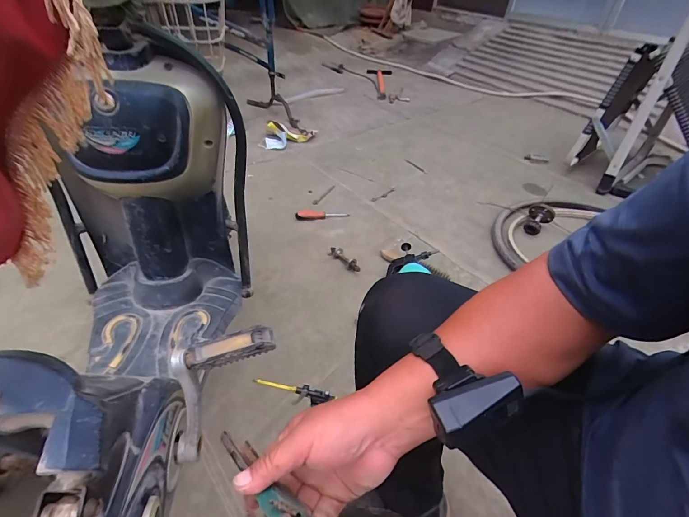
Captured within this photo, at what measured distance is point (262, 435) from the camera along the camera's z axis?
75.1 centimetres

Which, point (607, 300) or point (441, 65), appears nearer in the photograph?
point (607, 300)

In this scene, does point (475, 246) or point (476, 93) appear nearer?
point (475, 246)

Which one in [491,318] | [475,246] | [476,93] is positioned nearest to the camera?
[491,318]

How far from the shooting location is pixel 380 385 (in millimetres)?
304

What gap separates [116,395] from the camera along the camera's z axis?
1.158 feet

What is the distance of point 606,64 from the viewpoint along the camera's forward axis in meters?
1.972

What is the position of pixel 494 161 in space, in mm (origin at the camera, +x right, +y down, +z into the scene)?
(671, -435, 1589)

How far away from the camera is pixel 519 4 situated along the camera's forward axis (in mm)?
1696

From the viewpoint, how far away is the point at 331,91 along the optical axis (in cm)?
240.5

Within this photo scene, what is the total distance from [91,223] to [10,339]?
0.502m

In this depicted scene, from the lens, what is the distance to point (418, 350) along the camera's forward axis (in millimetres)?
318

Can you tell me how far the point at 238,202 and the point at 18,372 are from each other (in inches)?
18.03

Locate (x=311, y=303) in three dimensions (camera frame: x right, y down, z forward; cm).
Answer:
(-9.3, 12.9, 100.9)

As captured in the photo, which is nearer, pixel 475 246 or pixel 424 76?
pixel 475 246

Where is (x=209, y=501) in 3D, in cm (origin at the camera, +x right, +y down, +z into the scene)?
(-24.5, 44.1, 64.5)

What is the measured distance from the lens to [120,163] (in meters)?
0.529

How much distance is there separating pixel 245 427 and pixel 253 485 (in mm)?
544

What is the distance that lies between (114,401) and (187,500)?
16.63 inches

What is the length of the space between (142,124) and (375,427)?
50.4cm

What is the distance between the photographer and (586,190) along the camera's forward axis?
1412 mm

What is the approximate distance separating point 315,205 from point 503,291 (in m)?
1.123

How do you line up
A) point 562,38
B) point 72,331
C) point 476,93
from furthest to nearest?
point 476,93 → point 562,38 → point 72,331
